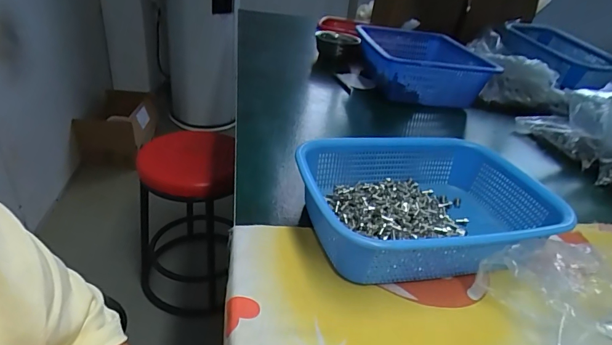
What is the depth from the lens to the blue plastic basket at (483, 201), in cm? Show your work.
Edge pixels: (307, 210), (573, 210)
Actual span across the line of sight ≈ 31.5 cm
Span in the image = 573 − 307 = 266 px
Focal length ≈ 390 px
Depth = focal length × actual span ÷ span in the image = 390 × 31.5 ÷ 266 = 46.2 cm
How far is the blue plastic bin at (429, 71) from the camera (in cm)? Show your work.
Edge pixels: (362, 53), (503, 70)
Actual span across the line of sight ≈ 33.9 cm
Span in the image = √((503 − 362)² + (70 − 53)²) = 142 px
Depth = focal length × actual span ÷ span in the image = 390 × 33.9 ÷ 142 = 93.1 cm
